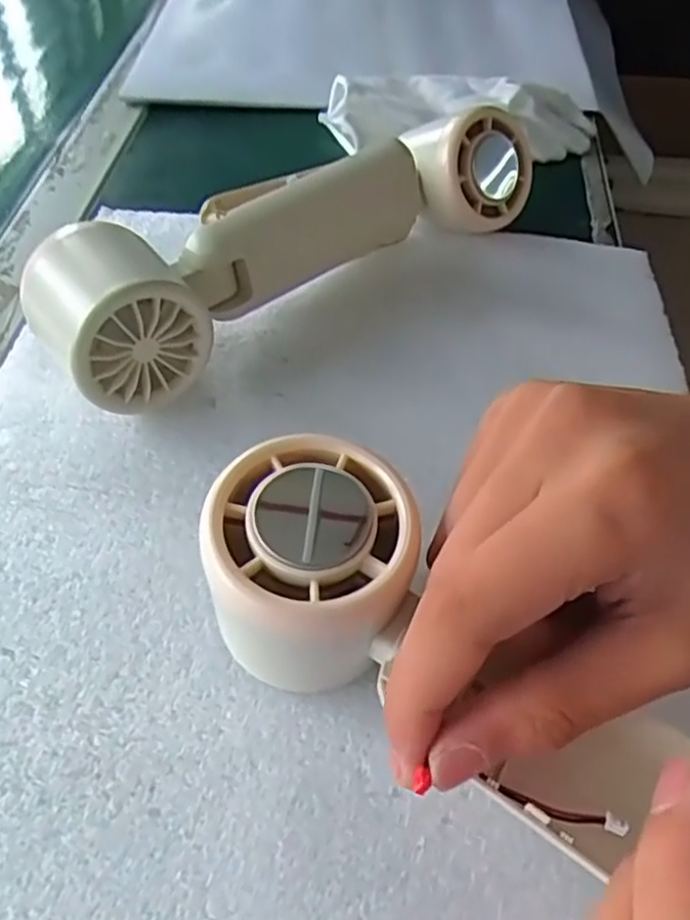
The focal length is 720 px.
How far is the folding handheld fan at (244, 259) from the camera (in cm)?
31.3
